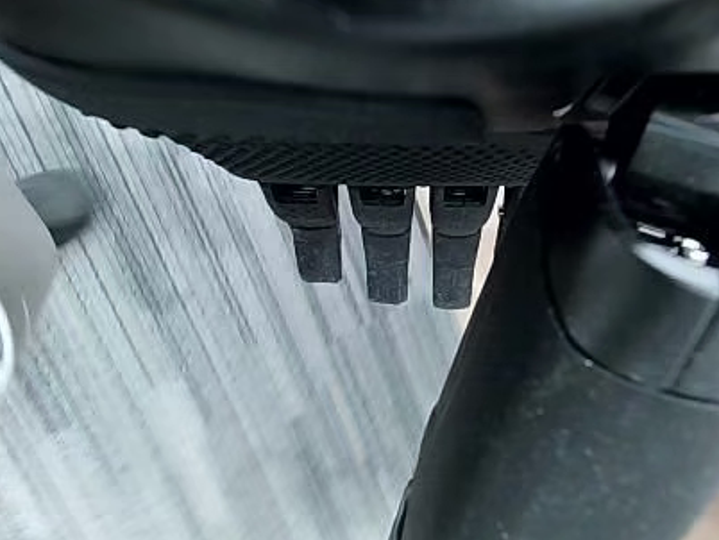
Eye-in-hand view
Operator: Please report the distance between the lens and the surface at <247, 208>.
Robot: 64.8 centimetres, roughly.
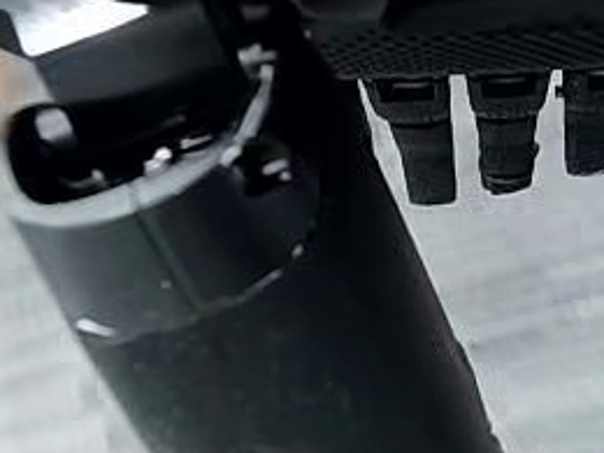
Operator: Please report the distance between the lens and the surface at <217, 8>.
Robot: 6.0 centimetres, roughly.
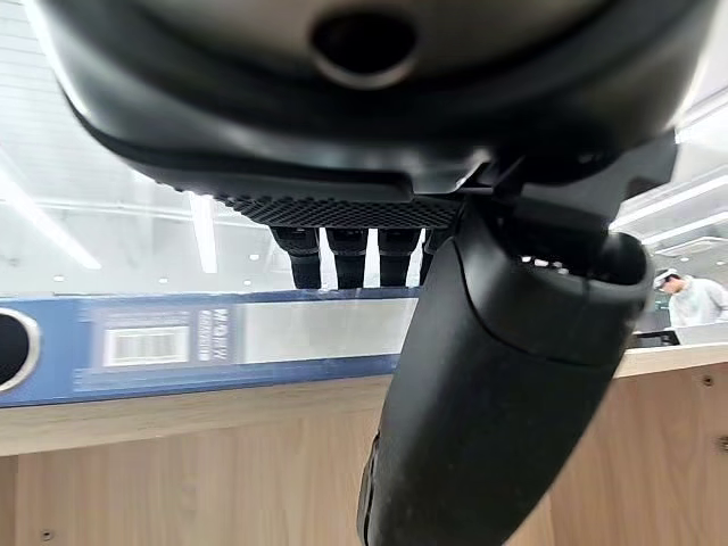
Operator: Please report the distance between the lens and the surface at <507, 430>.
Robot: 6.5 centimetres, roughly.
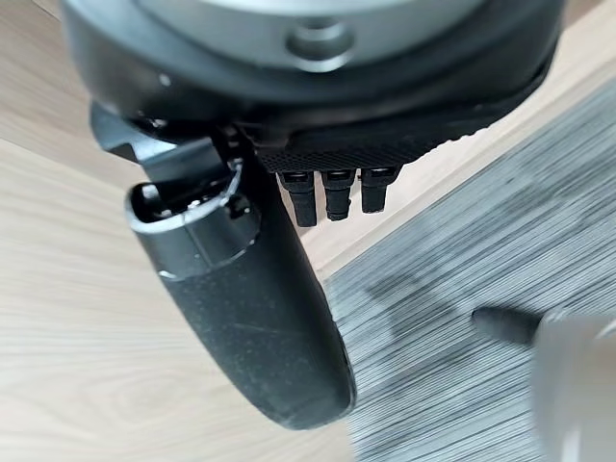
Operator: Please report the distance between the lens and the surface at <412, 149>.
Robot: 7.0 centimetres, roughly.
